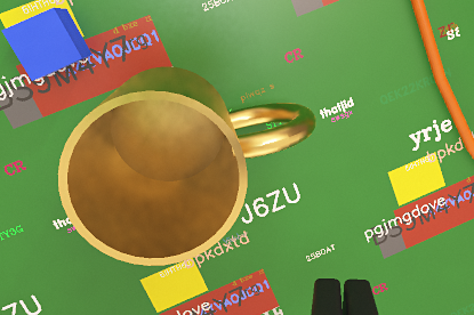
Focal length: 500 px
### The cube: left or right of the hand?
left

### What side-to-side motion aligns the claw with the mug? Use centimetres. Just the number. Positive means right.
-8.5

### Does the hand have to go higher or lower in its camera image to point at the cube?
up

